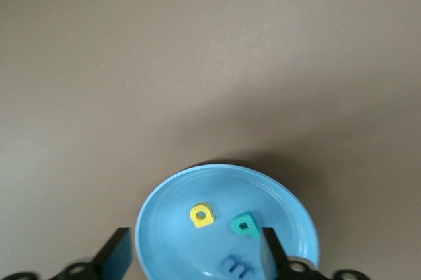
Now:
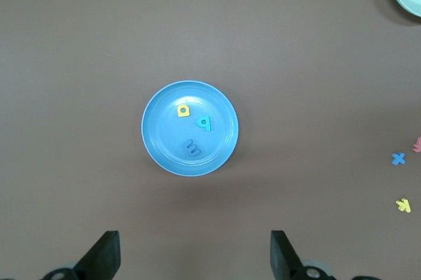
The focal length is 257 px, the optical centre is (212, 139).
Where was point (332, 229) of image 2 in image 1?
out of view
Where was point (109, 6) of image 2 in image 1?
[23, 81]
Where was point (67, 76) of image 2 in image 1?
[13, 207]
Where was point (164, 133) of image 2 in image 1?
[183, 256]
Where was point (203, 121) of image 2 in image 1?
[243, 225]
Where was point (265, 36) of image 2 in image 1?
[316, 26]
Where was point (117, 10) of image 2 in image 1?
[37, 83]
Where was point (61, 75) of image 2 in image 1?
[3, 208]
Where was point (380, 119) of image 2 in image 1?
out of view
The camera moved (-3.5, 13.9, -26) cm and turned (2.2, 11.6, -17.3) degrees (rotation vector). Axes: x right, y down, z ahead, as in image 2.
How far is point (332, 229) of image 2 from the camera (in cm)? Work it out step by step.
In image 1: out of view, so can't triangulate
Depth by eye ≈ 58.6 cm
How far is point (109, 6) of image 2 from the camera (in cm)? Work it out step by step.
In image 1: (23, 81)
Lens distortion: small
Without the rotation = (23, 81) rotated by (-2.2, -11.6, 17.3) degrees = (-37, 10)
Parallax in x = -37 - 109 = -146 px
Pixels from centre = -37 - 212 = -249 px
Depth = (focal length * move right - pixels from centre * move ahead) / parallax = (257 * (-3.5) - (-249) * (-26)) / (-146) = (-899.5 - 6474) / (-146) = -7373.5 / (-146) = 50.5 cm
